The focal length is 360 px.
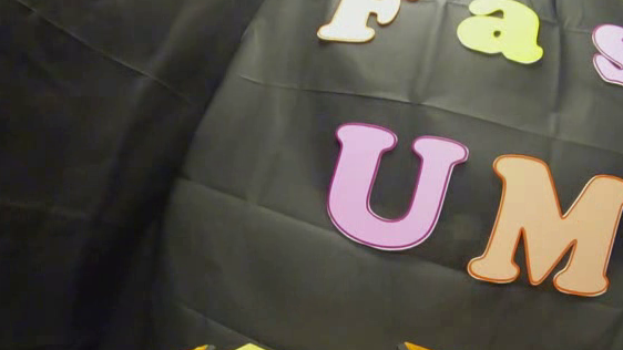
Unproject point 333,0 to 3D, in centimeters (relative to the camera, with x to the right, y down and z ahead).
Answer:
(7.1, -64.7, 101.5)

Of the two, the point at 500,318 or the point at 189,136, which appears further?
the point at 189,136

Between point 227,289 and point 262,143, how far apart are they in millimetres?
435

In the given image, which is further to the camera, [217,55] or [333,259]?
[217,55]

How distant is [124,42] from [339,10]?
0.66 meters

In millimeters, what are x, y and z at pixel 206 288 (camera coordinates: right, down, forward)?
(-267, 328, 823)

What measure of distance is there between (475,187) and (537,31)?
20.96 inches

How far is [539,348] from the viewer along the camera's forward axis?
513 mm

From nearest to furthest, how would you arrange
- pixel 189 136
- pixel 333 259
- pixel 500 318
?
pixel 500 318, pixel 333 259, pixel 189 136

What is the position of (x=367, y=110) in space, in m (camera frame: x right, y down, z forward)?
(0.137, -0.181, 0.839)

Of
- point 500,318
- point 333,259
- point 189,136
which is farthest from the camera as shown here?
point 189,136

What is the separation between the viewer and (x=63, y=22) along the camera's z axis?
489mm

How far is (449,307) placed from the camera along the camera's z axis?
619mm

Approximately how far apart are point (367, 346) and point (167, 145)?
2.439 ft

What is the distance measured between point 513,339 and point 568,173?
406 millimetres

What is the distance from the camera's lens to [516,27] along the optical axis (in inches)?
29.43

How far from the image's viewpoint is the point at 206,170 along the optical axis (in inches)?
37.24

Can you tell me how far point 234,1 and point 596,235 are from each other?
121.7 centimetres

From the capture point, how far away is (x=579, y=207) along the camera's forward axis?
571 millimetres

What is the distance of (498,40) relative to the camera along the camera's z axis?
2.487ft

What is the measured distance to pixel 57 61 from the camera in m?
0.51

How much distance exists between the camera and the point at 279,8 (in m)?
1.09
